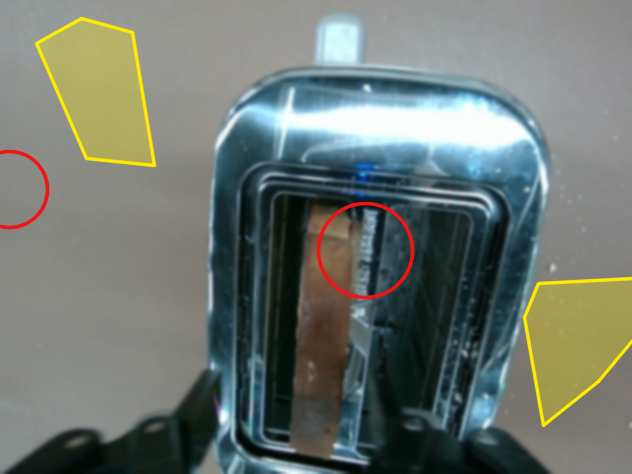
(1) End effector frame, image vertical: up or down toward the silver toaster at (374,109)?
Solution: up
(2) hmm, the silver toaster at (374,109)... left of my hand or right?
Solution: right
